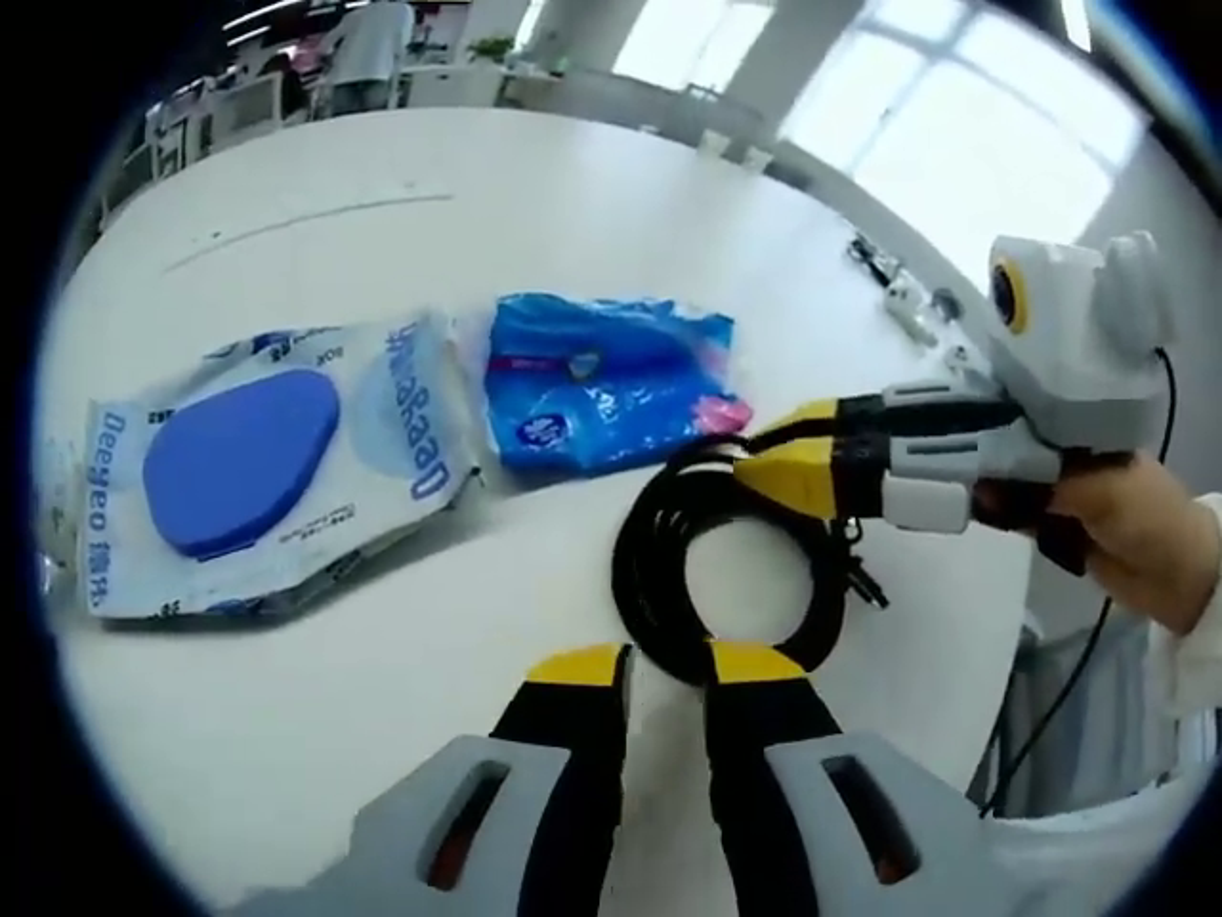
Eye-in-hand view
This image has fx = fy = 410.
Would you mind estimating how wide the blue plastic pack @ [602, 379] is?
7.3 cm
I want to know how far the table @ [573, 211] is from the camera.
30.3 cm
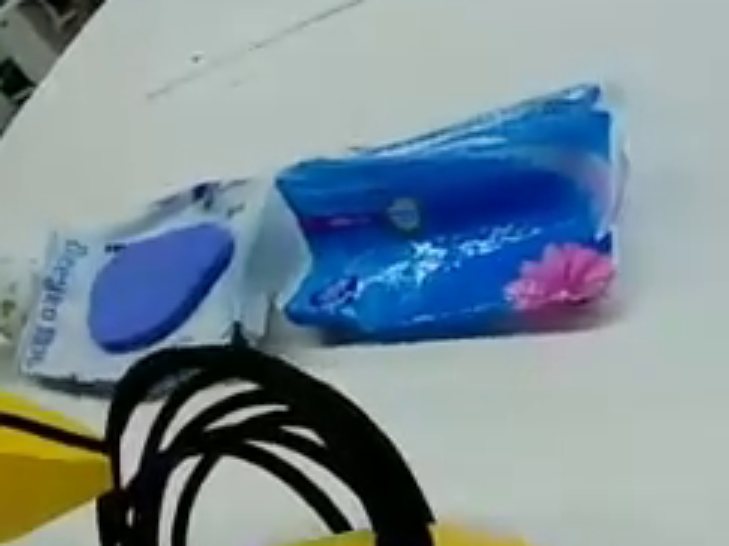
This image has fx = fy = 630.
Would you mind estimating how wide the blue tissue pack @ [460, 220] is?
7.9 cm
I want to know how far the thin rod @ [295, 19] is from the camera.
47.9 cm
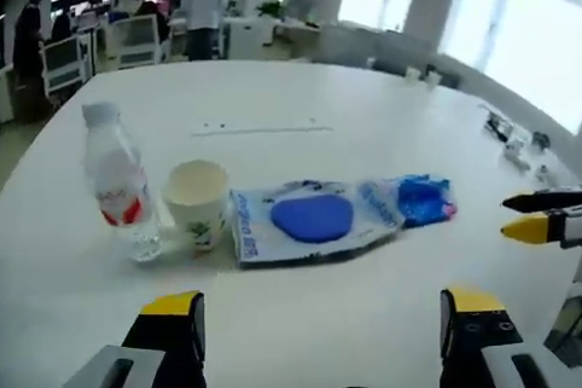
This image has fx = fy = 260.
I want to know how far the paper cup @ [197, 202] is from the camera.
22.1 cm
